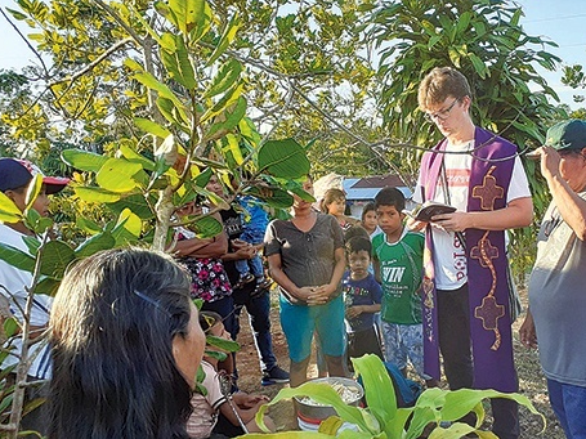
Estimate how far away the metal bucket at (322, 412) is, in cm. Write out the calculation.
Endpoints: (297, 421), (361, 386)
True span: about 35.5 cm
Span in the image = sqrt((361 - 297)^2 + (421 - 386)^2) = 73 px
Focal length: about 530 px
Distance = focal length * true span / span in the image = 530 * 35.5 / 73 = 257.7 cm
